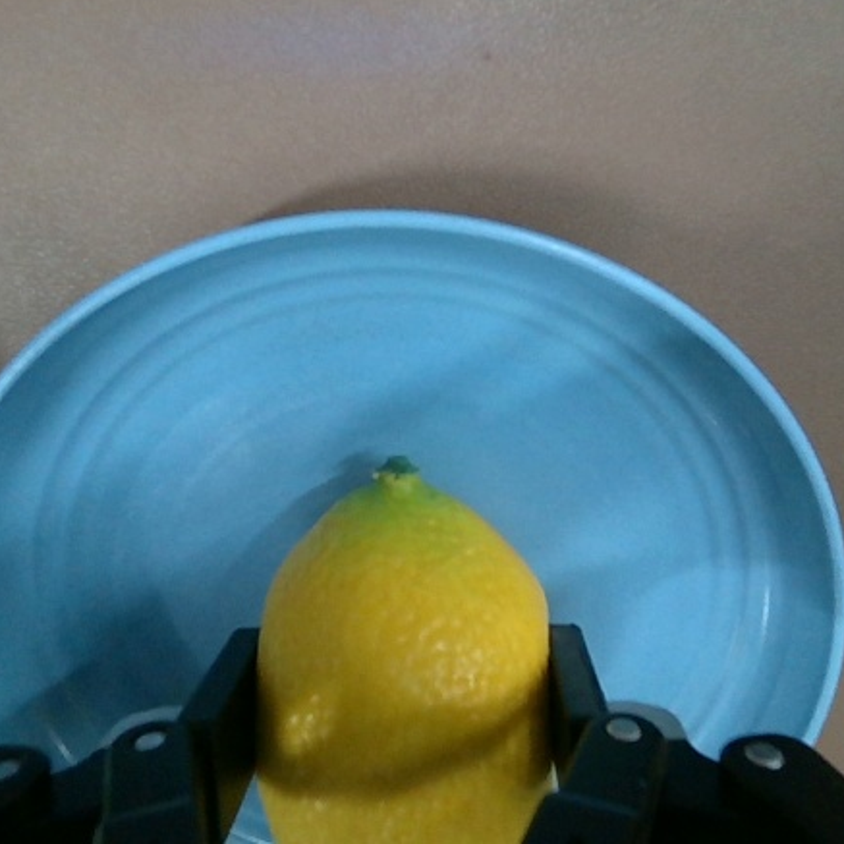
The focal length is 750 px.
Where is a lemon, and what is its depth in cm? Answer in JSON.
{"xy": [402, 632], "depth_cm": 12.5}
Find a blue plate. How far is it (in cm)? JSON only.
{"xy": [132, 481], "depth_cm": 16.4}
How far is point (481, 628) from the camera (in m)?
0.129
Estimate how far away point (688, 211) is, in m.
0.156
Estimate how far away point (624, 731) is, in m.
0.112
